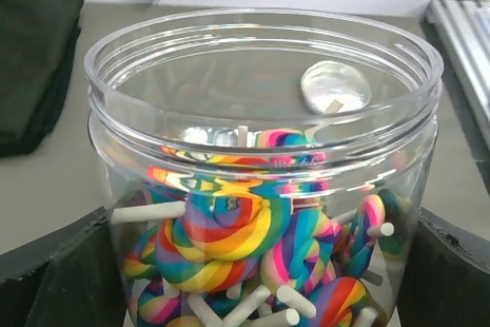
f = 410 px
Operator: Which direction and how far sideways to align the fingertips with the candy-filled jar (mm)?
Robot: It comes to 2mm right.
